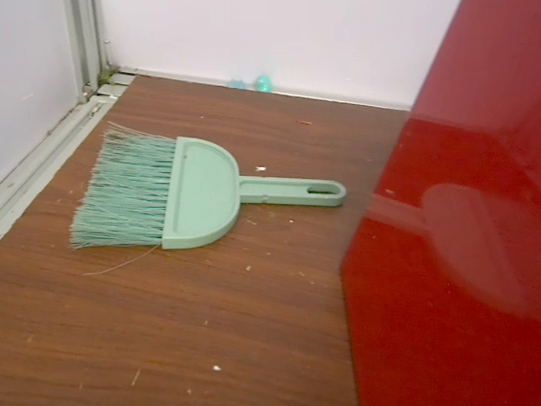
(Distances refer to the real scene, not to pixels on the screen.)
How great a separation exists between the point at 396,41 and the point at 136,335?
385 millimetres

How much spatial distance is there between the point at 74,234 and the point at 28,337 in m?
0.07

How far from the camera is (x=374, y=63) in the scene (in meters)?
0.48

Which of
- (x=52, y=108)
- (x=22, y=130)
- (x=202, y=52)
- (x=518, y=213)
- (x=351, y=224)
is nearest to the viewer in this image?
(x=518, y=213)

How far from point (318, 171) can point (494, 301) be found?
0.22m

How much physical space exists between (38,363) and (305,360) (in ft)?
0.46

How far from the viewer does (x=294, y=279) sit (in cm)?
27.1

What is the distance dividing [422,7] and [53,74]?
1.240 feet

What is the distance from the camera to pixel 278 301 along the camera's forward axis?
0.840 feet

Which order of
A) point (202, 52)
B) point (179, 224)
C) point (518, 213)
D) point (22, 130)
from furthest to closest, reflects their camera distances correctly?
point (202, 52)
point (22, 130)
point (179, 224)
point (518, 213)

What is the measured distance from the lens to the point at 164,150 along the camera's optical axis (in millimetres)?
333

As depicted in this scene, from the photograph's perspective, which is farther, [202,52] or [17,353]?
[202,52]

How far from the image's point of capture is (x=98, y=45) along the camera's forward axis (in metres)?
0.47

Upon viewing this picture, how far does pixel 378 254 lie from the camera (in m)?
0.23

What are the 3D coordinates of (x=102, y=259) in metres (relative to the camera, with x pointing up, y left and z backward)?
(-0.035, 0.109, -0.256)

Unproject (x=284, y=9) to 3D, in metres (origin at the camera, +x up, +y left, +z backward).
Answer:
(0.193, -0.011, -0.454)

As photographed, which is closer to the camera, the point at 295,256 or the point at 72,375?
the point at 72,375

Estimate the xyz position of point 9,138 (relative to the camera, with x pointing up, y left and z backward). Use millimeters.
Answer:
(56, 244, -353)

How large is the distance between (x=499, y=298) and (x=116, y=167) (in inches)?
10.09

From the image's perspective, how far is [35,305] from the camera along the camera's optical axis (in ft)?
0.74

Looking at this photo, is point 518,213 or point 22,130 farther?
point 22,130

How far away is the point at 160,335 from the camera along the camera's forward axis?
22.6 cm

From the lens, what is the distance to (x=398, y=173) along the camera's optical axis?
0.744ft
